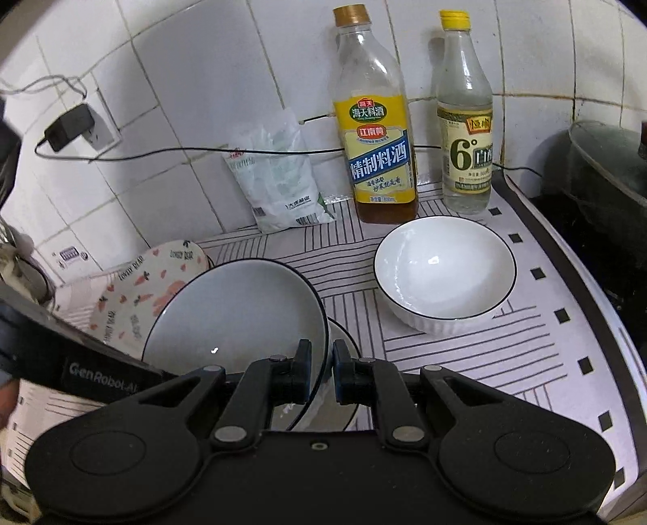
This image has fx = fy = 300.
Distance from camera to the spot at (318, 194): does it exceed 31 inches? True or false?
False
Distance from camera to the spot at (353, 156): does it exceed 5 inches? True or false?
True
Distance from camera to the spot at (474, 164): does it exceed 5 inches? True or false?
True
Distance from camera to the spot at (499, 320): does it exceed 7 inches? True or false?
True
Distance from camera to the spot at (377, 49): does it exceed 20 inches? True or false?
False
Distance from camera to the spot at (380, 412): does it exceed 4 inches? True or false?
False
